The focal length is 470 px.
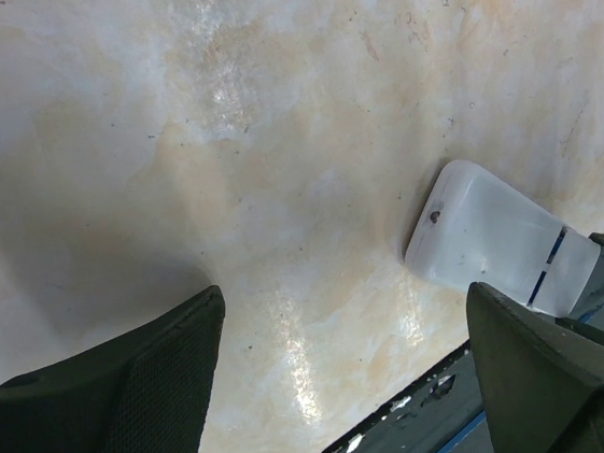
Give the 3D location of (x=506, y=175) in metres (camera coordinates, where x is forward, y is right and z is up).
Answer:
(0.226, 0.103, 0.026)

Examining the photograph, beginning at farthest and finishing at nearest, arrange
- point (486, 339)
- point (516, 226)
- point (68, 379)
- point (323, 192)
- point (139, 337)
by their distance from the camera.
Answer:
point (516, 226)
point (323, 192)
point (486, 339)
point (139, 337)
point (68, 379)

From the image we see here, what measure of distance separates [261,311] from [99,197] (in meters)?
0.068

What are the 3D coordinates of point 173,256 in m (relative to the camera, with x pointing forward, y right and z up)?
(0.143, -0.038, -0.009)

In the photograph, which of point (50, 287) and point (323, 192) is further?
point (323, 192)

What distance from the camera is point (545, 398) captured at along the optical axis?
8.7cm

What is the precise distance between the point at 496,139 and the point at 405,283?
8.1 cm

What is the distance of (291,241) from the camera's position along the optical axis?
166 millimetres

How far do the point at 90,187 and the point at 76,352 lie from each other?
0.048 m

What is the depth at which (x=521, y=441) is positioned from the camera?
3.88 inches

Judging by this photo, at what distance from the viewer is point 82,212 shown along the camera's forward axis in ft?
0.412

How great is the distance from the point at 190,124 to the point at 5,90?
0.042m

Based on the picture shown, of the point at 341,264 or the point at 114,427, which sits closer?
the point at 114,427

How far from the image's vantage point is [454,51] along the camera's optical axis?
18.0cm

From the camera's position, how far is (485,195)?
0.197 metres

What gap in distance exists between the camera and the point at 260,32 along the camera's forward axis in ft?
0.446

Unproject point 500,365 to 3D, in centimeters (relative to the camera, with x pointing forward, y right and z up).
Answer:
(11.2, 5.0, -3.5)

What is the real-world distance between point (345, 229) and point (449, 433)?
0.174 metres

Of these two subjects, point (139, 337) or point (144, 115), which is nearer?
point (139, 337)

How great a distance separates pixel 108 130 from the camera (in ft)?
0.403

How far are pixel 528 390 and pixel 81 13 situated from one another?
0.131 meters

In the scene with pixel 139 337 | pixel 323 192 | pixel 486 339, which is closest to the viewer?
pixel 139 337

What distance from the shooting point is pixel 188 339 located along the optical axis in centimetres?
11.5
